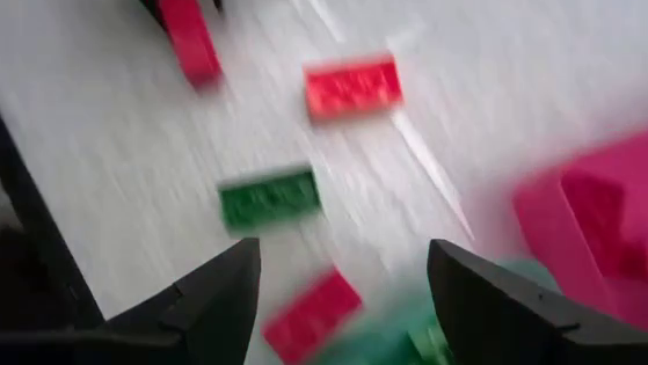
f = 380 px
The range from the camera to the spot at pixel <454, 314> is 4 inches.
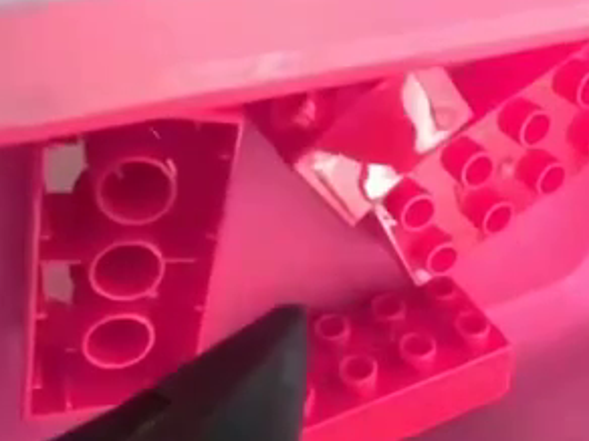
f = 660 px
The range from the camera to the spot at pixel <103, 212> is 4 inches.
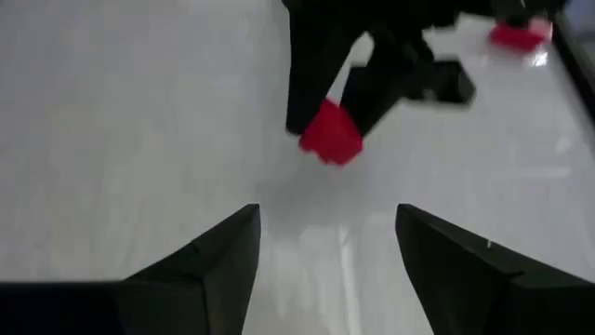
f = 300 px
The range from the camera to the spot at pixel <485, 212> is 12 inches.
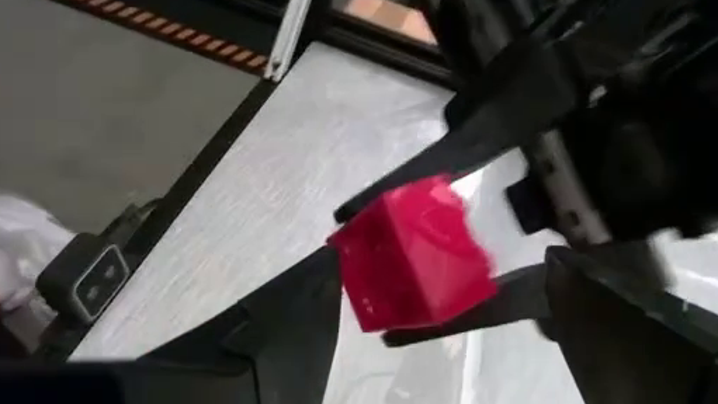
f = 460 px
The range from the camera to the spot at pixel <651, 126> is 5 inches.
